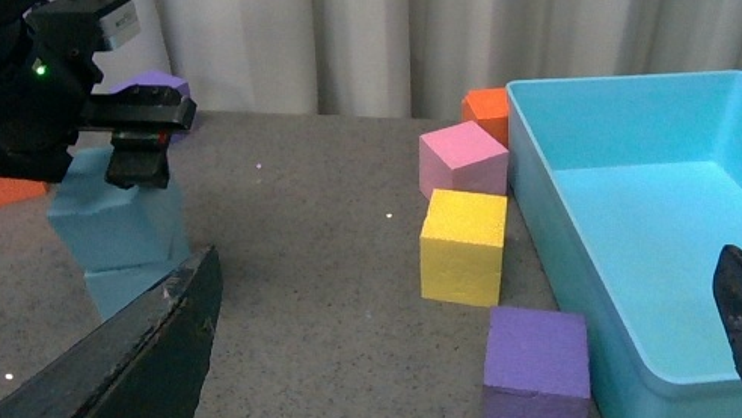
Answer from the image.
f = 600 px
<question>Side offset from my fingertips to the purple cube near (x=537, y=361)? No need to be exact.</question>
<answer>Right by 7 centimetres.</answer>
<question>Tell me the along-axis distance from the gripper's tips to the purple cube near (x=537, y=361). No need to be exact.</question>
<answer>15 centimetres.</answer>
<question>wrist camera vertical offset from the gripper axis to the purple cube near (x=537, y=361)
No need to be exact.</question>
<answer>Down by 21 centimetres.</answer>
